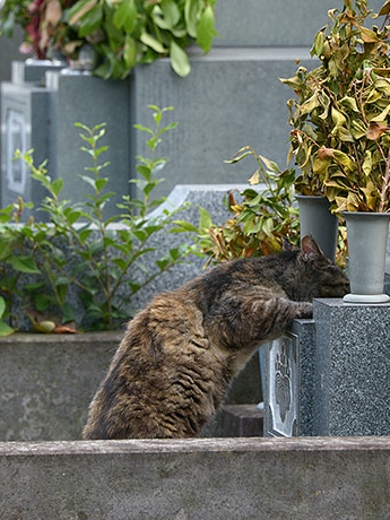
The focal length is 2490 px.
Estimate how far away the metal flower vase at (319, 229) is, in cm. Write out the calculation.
Edge pixels: (322, 196), (329, 259)
Real size: about 22.5 cm
Size in pixels = sqrt((329 - 322)^2 + (259 - 196)^2) = 63 px
Distance from the camera = focal length * real size / size in pixels = 2490 * 22.5 / 63 = 889.3 cm
